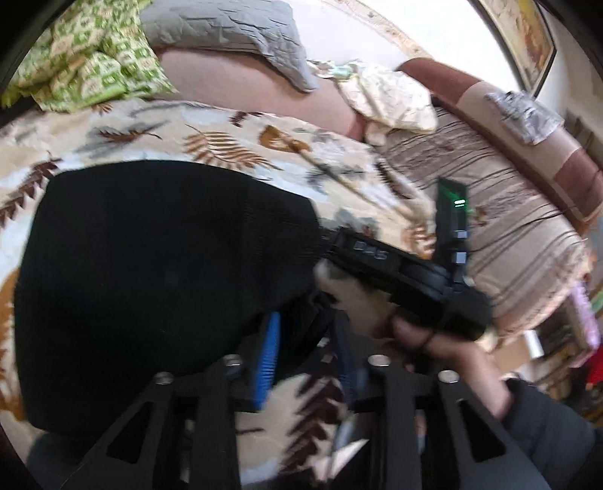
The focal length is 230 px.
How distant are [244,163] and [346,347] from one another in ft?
0.983

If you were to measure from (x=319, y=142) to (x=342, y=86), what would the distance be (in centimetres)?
29.8

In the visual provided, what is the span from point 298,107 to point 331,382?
0.687 m

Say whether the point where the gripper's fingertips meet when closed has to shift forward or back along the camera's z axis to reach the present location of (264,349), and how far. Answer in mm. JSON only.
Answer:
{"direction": "back", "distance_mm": 46}

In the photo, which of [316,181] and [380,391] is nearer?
[380,391]

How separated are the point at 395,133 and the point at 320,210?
0.587 m

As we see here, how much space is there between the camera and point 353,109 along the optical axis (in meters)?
0.650

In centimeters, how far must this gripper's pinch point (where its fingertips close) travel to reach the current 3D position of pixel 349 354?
5.3

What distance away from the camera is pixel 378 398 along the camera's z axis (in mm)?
60

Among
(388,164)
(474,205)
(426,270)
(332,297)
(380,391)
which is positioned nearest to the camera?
(380,391)

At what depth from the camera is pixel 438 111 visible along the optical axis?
0.601 metres

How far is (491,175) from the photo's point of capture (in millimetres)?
427

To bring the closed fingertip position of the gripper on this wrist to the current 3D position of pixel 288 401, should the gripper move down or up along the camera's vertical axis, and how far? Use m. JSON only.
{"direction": "down", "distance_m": 0.070}

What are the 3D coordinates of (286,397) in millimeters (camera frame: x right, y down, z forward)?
(-13, 102, 147)

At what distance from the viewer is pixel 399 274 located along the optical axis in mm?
148

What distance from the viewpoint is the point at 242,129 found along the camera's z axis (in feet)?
1.292

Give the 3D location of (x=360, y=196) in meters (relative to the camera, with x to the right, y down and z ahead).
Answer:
(0.100, -0.109, 0.401)

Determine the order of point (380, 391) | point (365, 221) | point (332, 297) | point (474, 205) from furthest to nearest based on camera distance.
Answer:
point (474, 205)
point (365, 221)
point (332, 297)
point (380, 391)

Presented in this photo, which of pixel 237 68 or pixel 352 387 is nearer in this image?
pixel 352 387

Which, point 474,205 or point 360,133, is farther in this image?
point 360,133

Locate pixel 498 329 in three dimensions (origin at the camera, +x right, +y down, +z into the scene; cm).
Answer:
(44.1, 16.4, 37.1)

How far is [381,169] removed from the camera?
577 mm

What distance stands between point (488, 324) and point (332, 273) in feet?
0.518

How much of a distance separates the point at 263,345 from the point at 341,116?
2.504 feet

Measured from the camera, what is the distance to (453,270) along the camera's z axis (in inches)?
5.66

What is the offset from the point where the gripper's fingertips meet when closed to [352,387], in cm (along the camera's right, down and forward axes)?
(1.6, 0.7, -6.5)

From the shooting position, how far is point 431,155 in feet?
1.873
